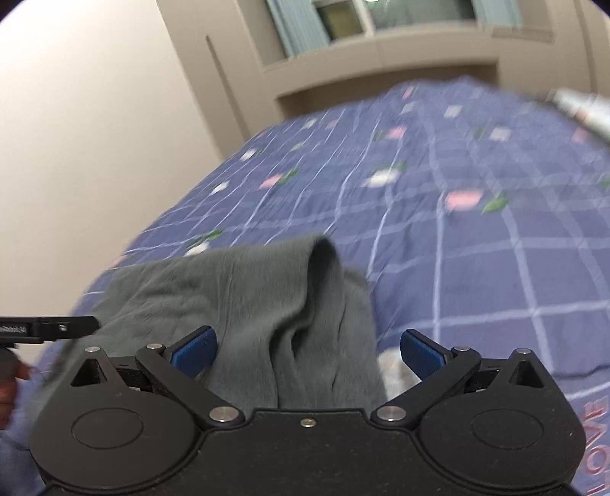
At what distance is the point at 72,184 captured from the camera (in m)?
0.91

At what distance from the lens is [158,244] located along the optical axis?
461 millimetres

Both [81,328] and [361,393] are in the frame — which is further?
[81,328]

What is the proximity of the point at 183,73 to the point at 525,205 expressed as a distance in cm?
208.5

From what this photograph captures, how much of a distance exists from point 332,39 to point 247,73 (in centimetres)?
78.8

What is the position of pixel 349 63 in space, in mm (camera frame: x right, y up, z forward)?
(225, 1119, 1302)

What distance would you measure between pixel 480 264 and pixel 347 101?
1766 mm

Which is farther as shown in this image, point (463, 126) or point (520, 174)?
point (463, 126)

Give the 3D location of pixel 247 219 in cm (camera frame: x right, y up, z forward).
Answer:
(-9.0, 6.3, 40.8)

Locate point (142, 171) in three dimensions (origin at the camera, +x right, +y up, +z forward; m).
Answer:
(-0.897, 0.492, 1.295)

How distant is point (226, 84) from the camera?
4.991 ft

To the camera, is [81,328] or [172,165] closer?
[81,328]

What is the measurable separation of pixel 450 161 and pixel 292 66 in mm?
1484

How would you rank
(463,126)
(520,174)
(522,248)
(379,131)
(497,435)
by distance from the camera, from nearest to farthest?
(497,435) → (522,248) → (520,174) → (463,126) → (379,131)

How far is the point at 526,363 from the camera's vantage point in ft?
0.23

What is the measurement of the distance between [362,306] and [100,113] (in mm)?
1572

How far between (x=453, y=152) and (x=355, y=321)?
0.34 m

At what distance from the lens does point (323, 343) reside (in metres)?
0.16

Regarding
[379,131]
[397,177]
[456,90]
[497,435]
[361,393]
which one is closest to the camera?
[497,435]

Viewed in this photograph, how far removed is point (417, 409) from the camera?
0.06 meters

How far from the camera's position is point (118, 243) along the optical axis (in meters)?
1.16

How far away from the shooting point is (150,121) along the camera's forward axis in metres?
1.31

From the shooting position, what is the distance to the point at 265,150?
749 millimetres
